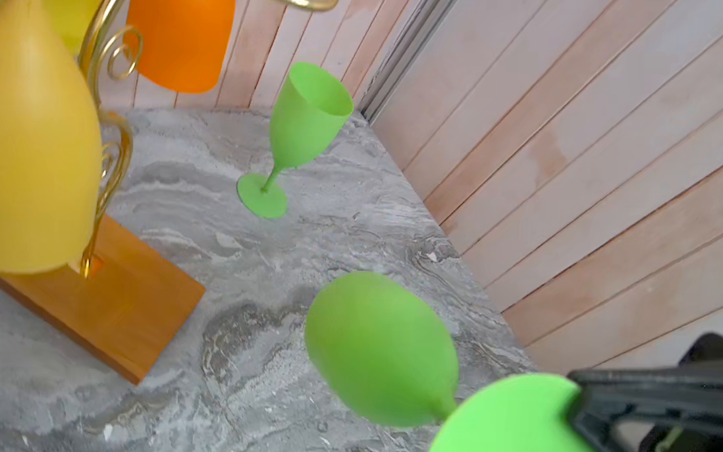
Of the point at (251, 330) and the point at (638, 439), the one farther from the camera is the point at (251, 330).
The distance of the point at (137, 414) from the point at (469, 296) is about 52.6 centimetres.
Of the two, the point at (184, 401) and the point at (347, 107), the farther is the point at (347, 107).
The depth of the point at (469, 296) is 72.8 centimetres.
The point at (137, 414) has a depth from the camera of 34.3 centimetres.
